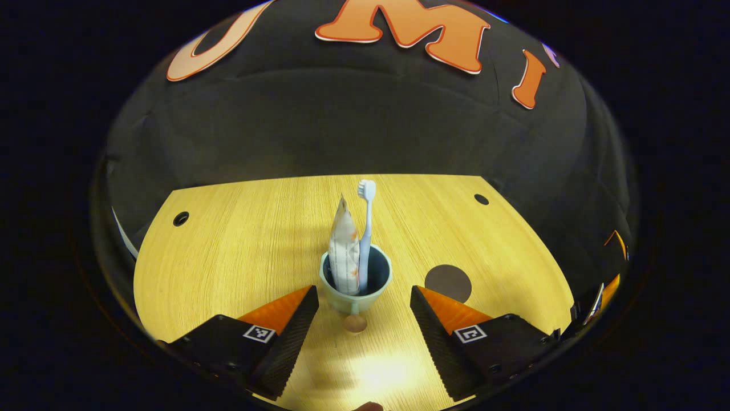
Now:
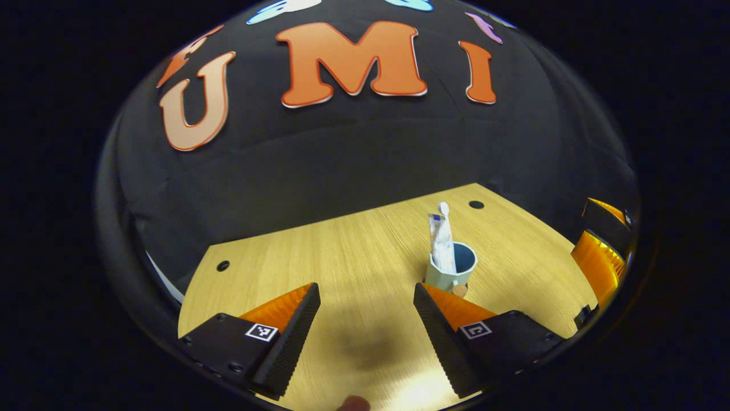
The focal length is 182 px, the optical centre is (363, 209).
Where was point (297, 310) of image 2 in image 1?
on the gripper
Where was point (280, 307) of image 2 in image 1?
on the gripper
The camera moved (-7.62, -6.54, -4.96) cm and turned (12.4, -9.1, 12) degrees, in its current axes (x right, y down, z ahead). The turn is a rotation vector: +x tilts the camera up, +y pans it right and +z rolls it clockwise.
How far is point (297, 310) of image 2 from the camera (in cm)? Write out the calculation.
Match in image 1: it moves with the camera, so can't triangulate
Estimated depth: about 9.2 cm
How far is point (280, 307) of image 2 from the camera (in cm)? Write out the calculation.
Match in image 1: it moves with the camera, so can't triangulate
Estimated depth: about 9.1 cm
